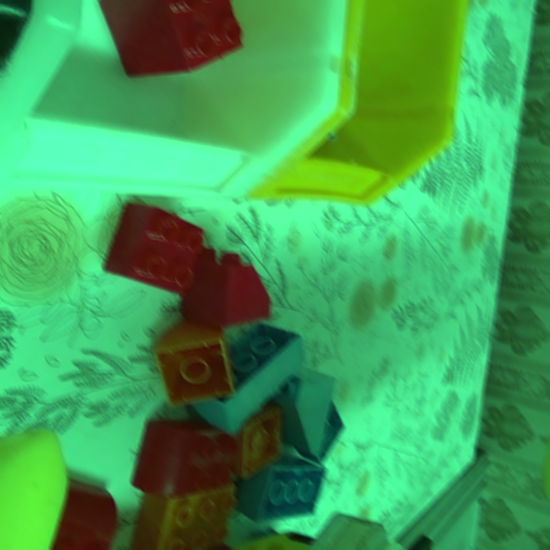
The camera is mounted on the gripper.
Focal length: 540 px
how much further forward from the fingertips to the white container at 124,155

10.9 cm

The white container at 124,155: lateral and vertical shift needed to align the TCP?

left by 6.0 cm and up by 2.2 cm

